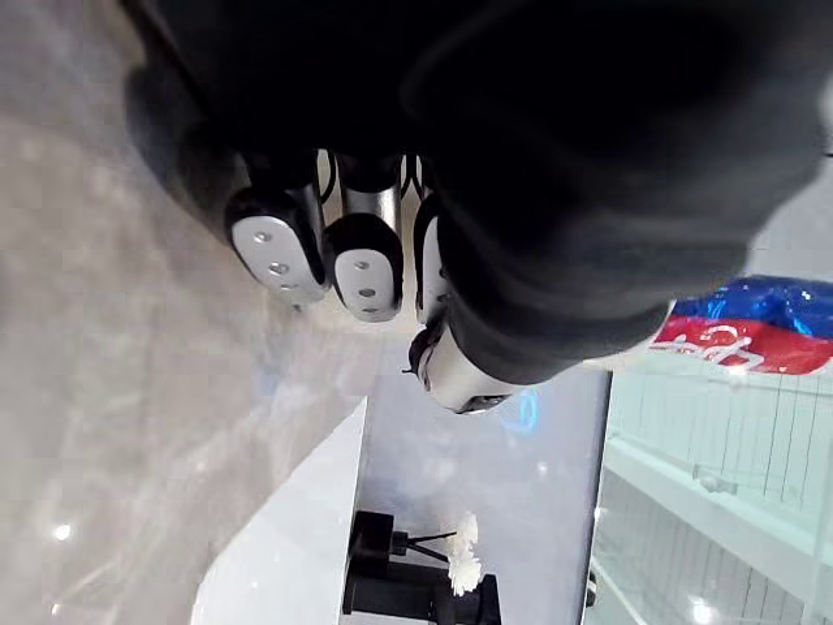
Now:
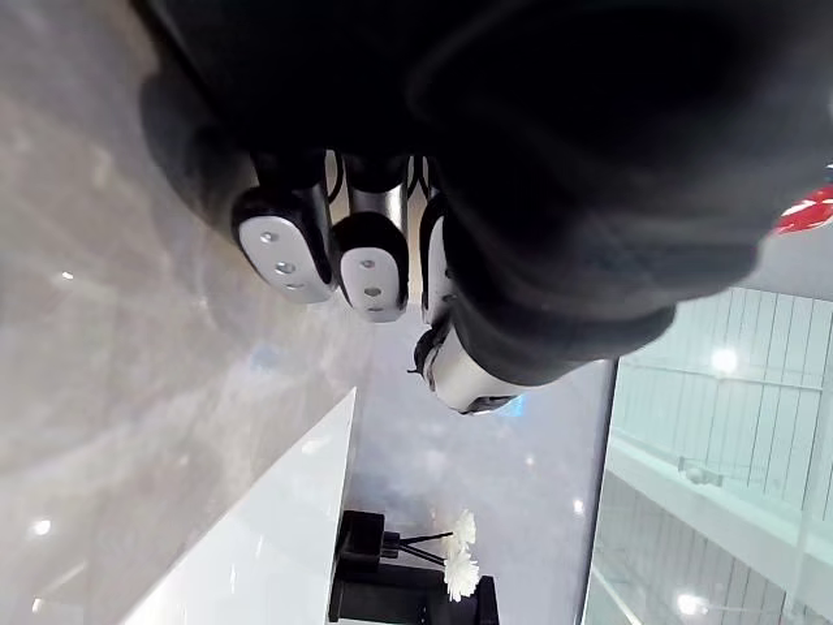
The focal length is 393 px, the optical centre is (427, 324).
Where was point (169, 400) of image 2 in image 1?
[233, 417]
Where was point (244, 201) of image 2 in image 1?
on the gripper
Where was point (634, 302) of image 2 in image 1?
on the gripper
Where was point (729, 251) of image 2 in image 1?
on the gripper
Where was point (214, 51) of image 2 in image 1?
on the gripper
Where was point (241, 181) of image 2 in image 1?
on the gripper
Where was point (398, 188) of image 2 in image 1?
on the gripper
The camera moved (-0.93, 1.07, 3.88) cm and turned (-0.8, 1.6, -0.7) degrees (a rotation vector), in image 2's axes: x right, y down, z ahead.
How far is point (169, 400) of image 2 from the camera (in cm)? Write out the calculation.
Same point in image 1: (233, 417)
Lens distortion: small
With the camera's turn undone = (233, 417) rotated by (0.8, -1.6, 0.7) degrees = (219, 410)
Parallax in x = 219 - 169 = 50 px
Pixels from centre = 219 - 427 = -208 px
Depth = (focal length * move right - pixels from centre * move ahead) / parallax = (393 * (-0.93) - (-208) * 3.88) / 50 = (-365.49 - (-807.04)) / 50 = 441.55 / 50 = 8.8 cm
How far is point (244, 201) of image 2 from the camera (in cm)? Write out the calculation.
Same point in image 1: it moves with the camera, so can't triangulate
Estimated depth ~ 8.5 cm
